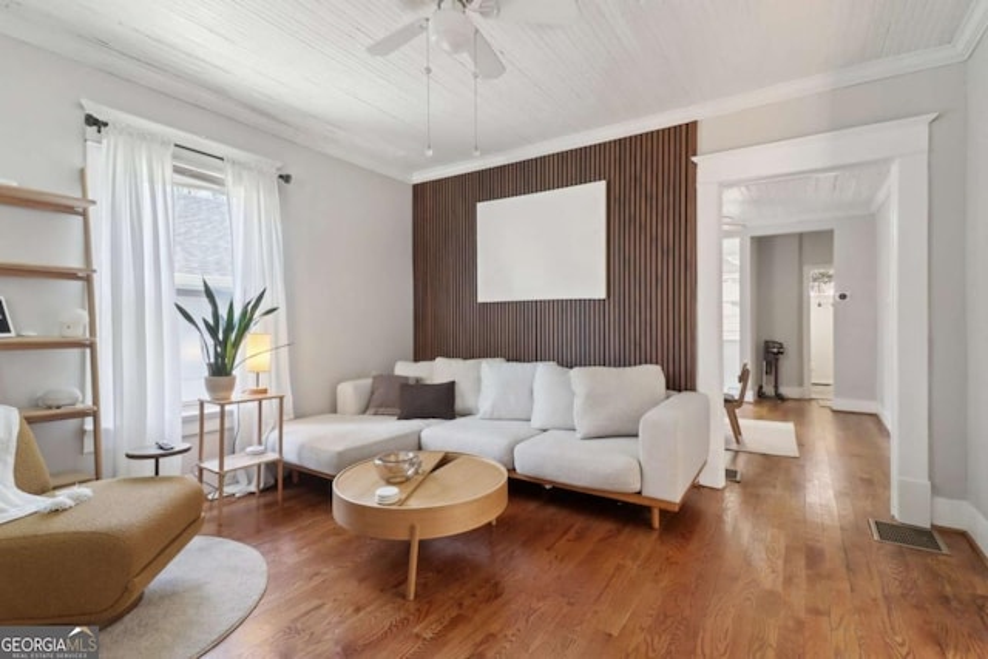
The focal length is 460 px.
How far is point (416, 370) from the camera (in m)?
4.30
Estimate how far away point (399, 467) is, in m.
2.34
